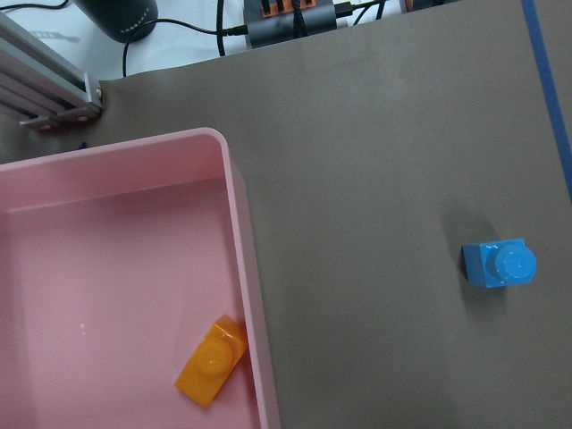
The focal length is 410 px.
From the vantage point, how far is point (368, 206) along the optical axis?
1.120ft

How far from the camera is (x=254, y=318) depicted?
25.8 cm

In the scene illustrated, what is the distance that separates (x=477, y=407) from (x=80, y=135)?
0.40 meters

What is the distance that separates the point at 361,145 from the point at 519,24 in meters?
0.17

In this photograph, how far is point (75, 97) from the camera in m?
0.33

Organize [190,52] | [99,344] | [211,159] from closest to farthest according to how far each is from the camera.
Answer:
[211,159] → [99,344] → [190,52]

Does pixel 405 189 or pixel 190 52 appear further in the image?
pixel 190 52

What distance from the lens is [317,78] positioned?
35.4 cm

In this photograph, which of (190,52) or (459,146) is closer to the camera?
(459,146)

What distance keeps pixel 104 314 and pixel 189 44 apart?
1.024ft

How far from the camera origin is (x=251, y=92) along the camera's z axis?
1.175ft

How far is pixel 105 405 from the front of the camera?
0.34m

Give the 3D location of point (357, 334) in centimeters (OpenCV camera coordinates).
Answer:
(5.7, 9.8, 33.3)

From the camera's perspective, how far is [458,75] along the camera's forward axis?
0.34 metres

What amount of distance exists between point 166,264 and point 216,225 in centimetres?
5.4

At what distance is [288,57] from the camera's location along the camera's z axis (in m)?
0.36

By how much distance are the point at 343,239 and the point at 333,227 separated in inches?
0.51

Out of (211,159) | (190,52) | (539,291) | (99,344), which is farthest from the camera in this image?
(190,52)

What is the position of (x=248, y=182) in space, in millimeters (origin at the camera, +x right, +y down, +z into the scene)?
(-33, -26, 351)

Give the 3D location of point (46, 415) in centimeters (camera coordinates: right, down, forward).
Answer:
(-20.3, 17.1, 34.7)

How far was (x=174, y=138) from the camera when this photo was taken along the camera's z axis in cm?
25.3

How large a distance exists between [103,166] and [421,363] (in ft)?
0.92

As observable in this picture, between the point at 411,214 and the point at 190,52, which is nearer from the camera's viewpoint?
the point at 411,214
